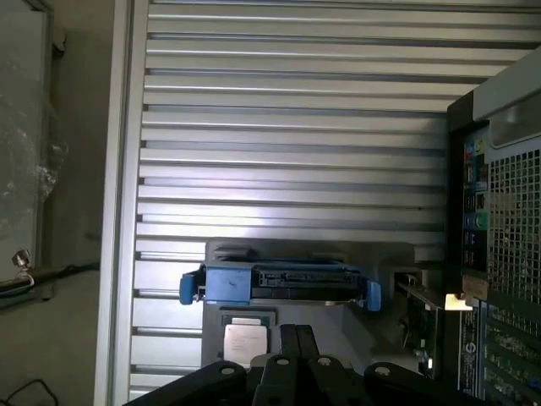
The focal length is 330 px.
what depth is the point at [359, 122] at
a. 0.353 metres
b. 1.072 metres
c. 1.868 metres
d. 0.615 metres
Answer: a
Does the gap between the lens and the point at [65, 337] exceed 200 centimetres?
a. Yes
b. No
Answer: b
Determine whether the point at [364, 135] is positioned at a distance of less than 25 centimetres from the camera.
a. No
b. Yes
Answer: a
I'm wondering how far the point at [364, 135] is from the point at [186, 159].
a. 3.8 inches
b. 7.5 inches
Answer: b
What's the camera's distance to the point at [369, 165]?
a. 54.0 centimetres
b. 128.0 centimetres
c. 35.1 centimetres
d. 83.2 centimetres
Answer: c
